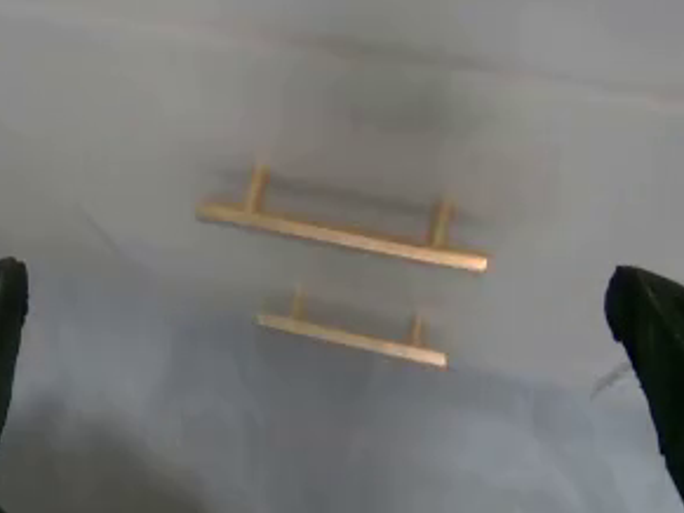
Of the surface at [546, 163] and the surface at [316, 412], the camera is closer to the surface at [546, 163].
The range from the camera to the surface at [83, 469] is 765 mm.
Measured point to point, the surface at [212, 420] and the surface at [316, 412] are 107 mm apart.
